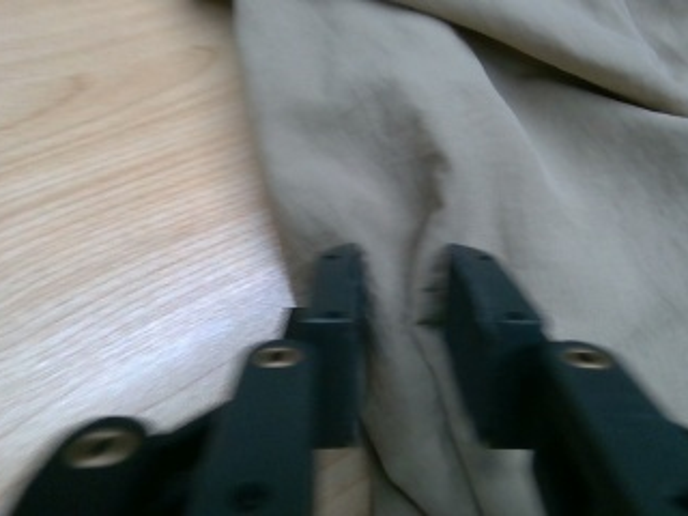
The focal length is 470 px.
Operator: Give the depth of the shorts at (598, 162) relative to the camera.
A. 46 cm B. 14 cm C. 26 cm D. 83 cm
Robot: B. 14 cm
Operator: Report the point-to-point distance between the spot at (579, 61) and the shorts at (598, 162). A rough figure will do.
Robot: 4 cm
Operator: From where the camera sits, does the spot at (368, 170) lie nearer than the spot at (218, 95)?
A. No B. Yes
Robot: B. Yes
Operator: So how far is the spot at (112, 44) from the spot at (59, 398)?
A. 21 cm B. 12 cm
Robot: B. 12 cm
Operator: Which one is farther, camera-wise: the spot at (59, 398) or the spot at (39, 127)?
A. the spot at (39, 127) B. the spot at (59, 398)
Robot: A. the spot at (39, 127)
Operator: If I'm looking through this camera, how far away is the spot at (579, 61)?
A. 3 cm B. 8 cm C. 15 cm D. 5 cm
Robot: C. 15 cm
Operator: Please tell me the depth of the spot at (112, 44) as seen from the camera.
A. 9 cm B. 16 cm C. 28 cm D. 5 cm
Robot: B. 16 cm
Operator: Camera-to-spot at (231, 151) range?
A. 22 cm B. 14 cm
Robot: B. 14 cm
